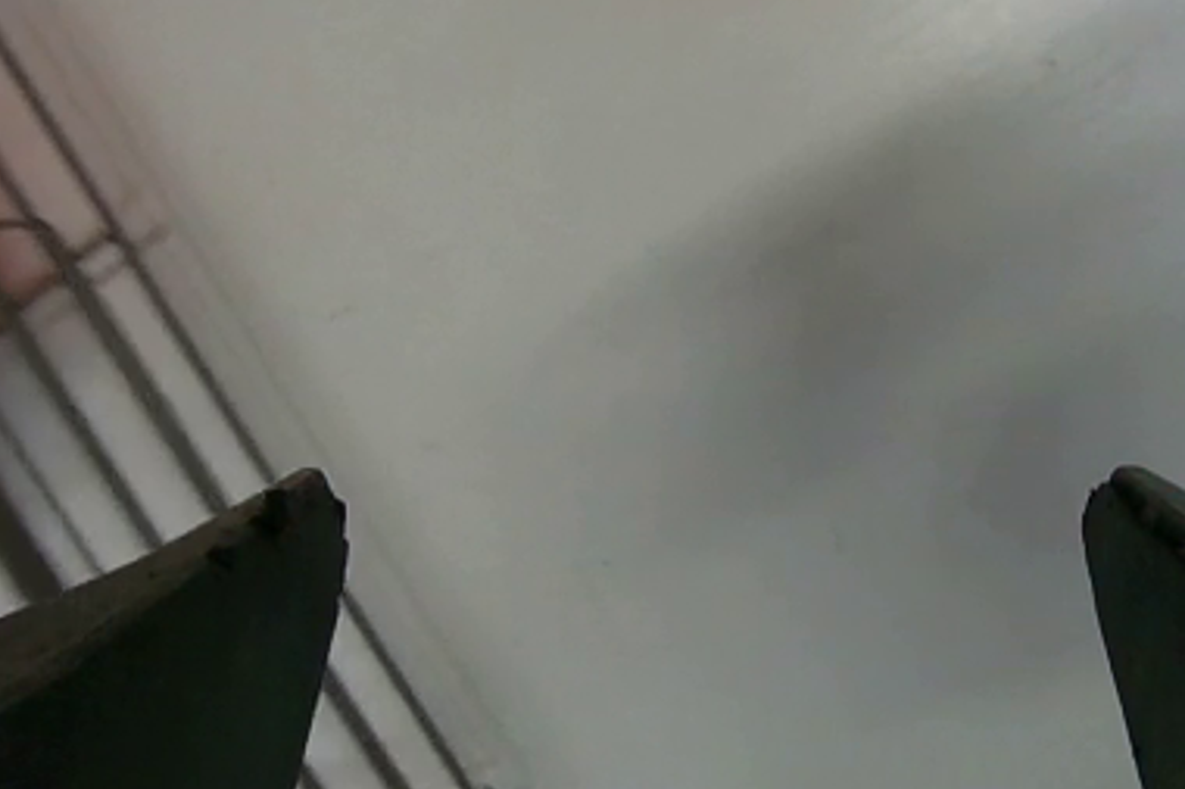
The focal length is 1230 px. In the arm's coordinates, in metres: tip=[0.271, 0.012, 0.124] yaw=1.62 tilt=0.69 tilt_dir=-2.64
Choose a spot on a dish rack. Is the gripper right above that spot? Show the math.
Dish rack: pixel (91, 431)
Where the gripper would land: (921, 270)
Offset right in the image ≈ -0.244 m
Offset up in the image ≈ -0.063 m
Image right, in the arm's axes = (cos(yaw), sin(yaw)) = (cos(1.62), sin(1.62)) = (-0.049, 0.999)
Image up, in the arm's axes = (-sin(yaw), cos(yaw)) = (-0.999, -0.049)
Move = offset right × image right + offset up × image up = -0.244 × (-0.049, 0.999) + (-0.063) × (-0.999, -0.049) = (0.075, -0.241) m
New position = tip + move = (0.271, 0.012) + (0.075, -0.241) = (0.346, -0.229) m
Distance to move = √(0.075² + (-0.241)²) = 0.252 m
Lined up (within 0.02 m)? 0.252 ≥ 0.02, so no
